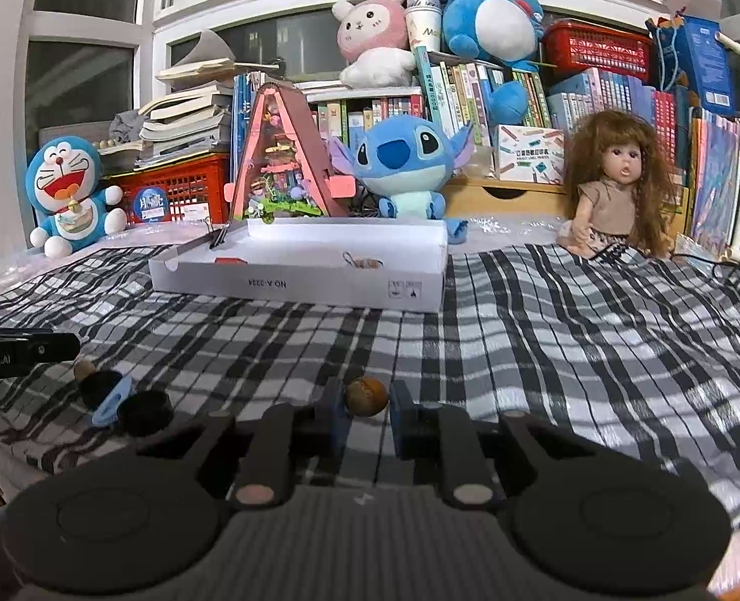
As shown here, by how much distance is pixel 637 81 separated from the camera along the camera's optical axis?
478 millimetres

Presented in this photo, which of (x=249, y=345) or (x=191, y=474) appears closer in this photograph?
(x=191, y=474)

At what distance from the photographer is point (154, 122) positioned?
23.45 inches

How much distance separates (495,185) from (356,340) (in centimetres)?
44.4

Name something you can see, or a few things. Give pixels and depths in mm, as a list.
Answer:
- brown ball [367,396]: 135 mm
- checked blanket [545,338]: 258 mm

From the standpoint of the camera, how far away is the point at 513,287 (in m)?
0.32

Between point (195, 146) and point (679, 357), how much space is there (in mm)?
749

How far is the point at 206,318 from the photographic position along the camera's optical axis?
0.30m

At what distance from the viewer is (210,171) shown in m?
0.62

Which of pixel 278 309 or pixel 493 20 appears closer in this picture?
pixel 278 309

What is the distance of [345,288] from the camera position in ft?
1.02

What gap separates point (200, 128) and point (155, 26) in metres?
0.57

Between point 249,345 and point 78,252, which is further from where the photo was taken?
point 78,252

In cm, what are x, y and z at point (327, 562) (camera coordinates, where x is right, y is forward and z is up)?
(-0.6, 4.2, -3.6)

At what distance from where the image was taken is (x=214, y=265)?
328mm

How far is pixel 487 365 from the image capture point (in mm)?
227

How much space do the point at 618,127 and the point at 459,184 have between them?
11.18 inches

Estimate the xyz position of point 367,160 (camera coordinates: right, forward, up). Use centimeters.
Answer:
(-0.3, 50.9, 20.0)
